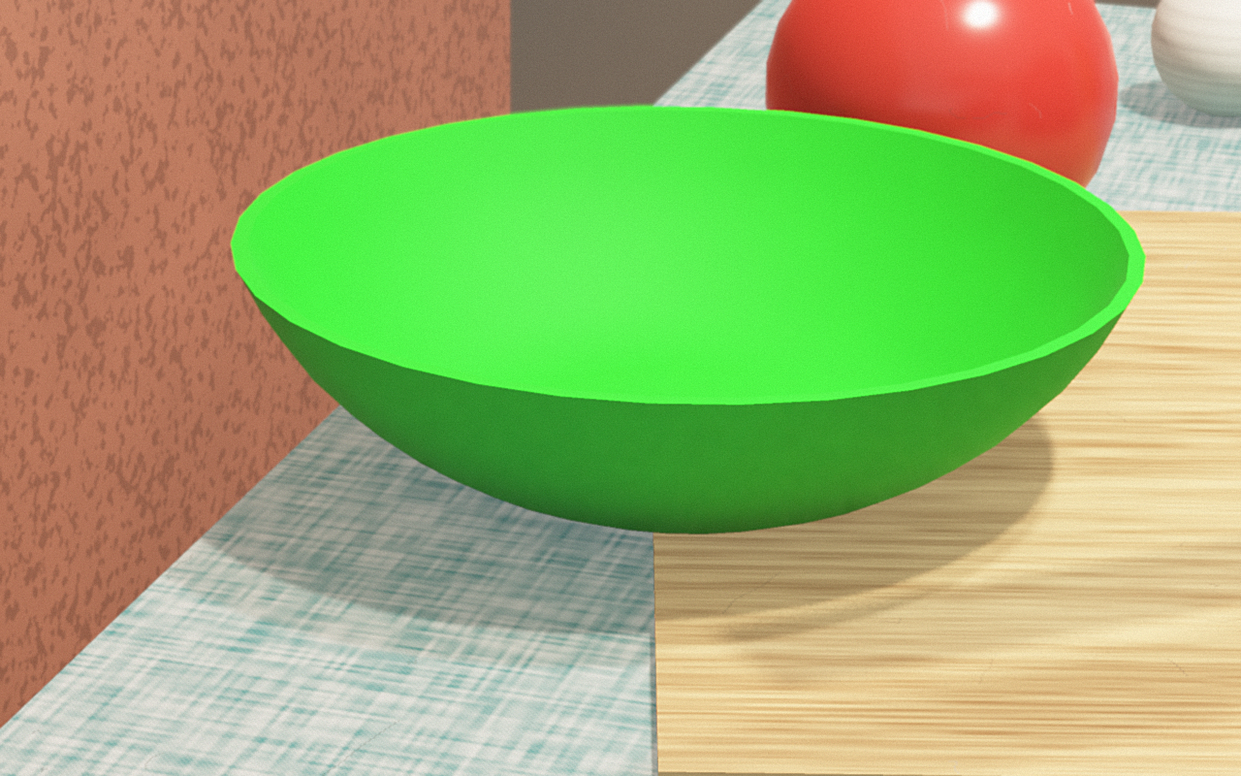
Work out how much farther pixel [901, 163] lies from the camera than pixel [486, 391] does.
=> 132 mm.
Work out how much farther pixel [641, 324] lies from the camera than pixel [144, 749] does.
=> 152 mm.
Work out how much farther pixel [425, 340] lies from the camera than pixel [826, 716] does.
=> 121 mm.
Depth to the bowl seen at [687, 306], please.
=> 679 mm.
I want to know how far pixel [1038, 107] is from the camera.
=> 701 mm.
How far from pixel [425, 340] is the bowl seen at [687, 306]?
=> 59 mm.
